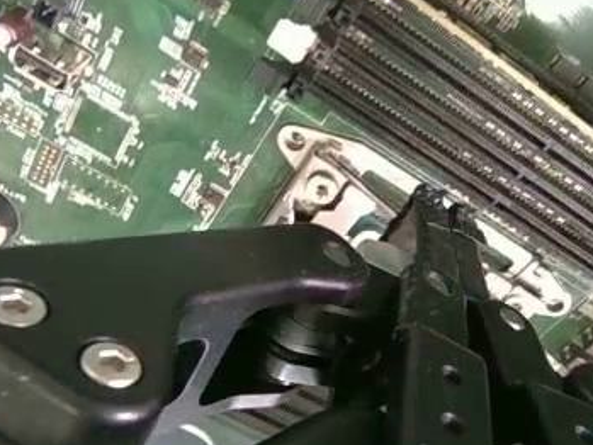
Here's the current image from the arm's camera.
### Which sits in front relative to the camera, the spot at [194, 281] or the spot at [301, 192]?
The spot at [194, 281].

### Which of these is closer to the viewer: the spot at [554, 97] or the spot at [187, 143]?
The spot at [554, 97].

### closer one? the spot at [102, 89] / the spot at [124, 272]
The spot at [124, 272].

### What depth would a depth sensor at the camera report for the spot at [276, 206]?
7.6 in.

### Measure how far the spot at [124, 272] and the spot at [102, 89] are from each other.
4.5 in.

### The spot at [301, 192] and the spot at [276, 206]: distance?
0.4 in.

